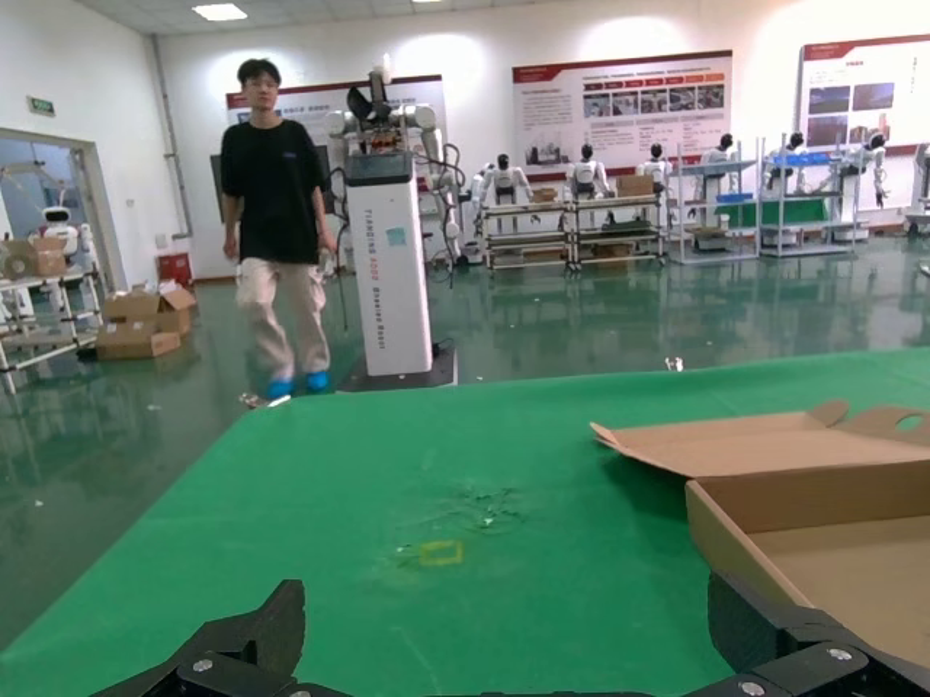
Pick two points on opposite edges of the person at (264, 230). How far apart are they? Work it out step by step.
Real size ~ 50.2 cm
Opposite edges: (226, 237), (327, 221)
Apparent size = sqrt((327 - 226)**2 + (237 - 221)**2) = 102 px
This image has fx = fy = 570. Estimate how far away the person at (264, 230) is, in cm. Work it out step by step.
Depth = focal length * real size / apparent size = 570 * 50.2 / 102 = 280.5 cm
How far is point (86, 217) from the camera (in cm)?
577.5
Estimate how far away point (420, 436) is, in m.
0.765
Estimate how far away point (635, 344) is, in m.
3.538
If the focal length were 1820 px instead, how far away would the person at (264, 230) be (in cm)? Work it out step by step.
Depth = focal length * real size / apparent size = 1820 * 50.2 / 102 = 895.7 cm
